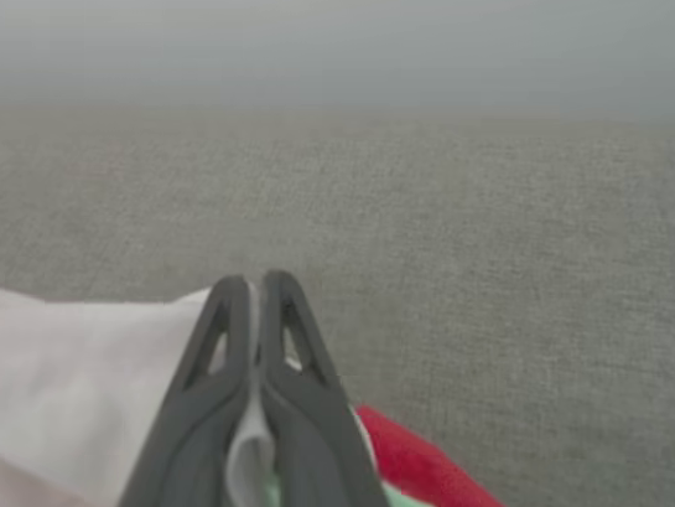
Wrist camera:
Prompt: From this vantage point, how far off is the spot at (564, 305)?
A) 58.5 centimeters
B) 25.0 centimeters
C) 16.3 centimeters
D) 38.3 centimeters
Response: B) 25.0 centimeters

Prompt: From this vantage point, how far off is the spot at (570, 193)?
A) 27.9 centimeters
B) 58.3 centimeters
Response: A) 27.9 centimeters

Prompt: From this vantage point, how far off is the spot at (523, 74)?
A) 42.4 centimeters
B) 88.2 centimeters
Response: A) 42.4 centimeters

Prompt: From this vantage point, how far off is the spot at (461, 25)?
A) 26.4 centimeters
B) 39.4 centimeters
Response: B) 39.4 centimeters

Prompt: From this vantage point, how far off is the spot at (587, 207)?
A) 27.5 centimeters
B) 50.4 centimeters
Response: A) 27.5 centimeters

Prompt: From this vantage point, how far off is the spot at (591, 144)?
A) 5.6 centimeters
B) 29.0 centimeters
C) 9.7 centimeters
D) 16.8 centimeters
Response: B) 29.0 centimeters

